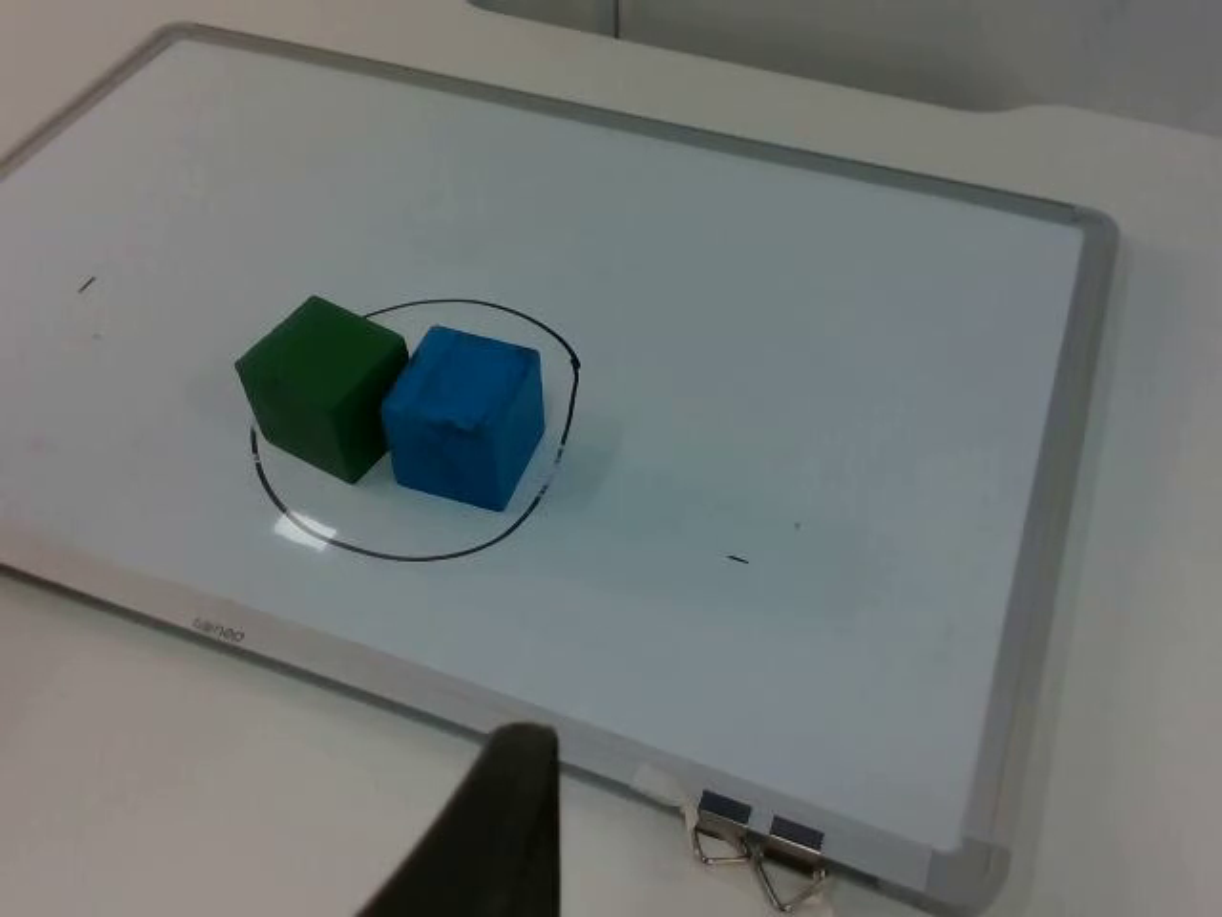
The width across the green cube located at (325, 367) works out to 58 mm.
The depth of the whiteboard is 461 mm.
From the look of it, the green cube located at (325, 367) is 469 mm from the camera.
